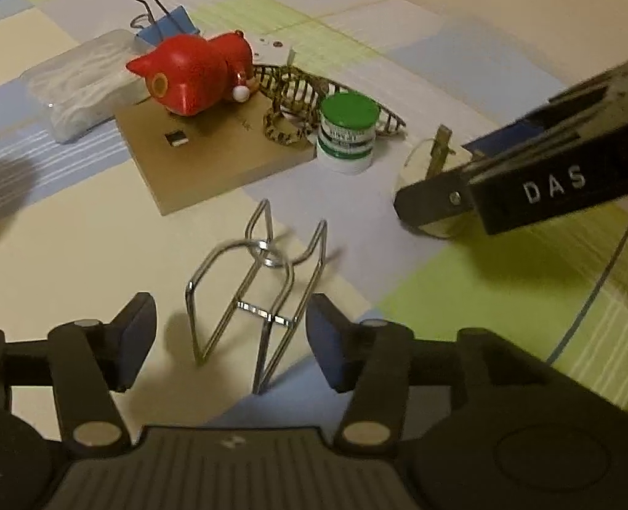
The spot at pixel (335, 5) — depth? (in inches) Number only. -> 14.8
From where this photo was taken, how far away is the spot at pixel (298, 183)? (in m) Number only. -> 0.234
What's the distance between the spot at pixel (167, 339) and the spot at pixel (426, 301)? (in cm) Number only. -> 11.1
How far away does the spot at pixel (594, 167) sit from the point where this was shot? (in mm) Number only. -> 109
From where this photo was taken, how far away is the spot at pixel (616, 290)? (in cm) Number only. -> 21.0
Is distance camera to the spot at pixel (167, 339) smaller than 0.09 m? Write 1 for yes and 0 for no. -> 0
